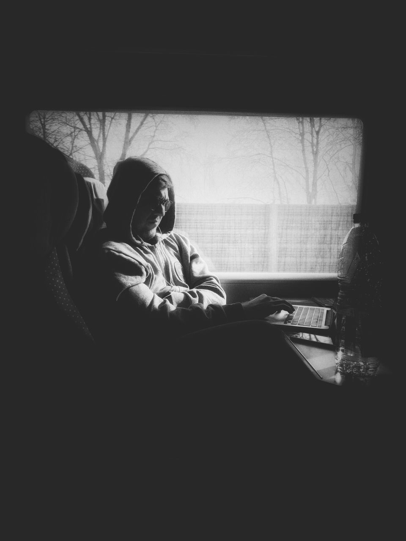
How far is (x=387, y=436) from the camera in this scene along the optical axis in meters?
0.79

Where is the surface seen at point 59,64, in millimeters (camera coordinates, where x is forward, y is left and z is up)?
(1523, 704, 1016)

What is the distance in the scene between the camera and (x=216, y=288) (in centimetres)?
143

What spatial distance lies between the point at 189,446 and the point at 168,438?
7 centimetres

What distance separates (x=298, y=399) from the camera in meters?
0.93

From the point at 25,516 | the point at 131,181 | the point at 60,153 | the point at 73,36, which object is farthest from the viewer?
the point at 73,36

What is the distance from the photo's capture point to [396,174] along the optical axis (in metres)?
1.60

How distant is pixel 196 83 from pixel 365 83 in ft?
2.85

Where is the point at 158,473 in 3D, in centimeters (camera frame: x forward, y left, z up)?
(97, 14, -63)

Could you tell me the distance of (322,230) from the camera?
5.59 ft

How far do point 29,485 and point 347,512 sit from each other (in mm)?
925

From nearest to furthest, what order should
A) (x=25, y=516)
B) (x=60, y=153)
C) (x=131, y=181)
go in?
(x=60, y=153), (x=25, y=516), (x=131, y=181)

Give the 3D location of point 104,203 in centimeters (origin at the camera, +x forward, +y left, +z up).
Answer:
(125, 40, 27)

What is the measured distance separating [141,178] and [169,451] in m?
0.97

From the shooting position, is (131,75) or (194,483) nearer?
(194,483)

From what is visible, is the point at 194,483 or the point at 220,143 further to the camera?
the point at 220,143

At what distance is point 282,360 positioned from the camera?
893mm

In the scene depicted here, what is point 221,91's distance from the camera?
1.58m

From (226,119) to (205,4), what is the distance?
483mm

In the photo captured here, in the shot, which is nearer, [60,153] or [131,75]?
[60,153]

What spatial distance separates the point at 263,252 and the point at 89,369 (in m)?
1.15

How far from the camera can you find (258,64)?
1.56 meters

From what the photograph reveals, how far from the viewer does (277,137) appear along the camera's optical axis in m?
1.65
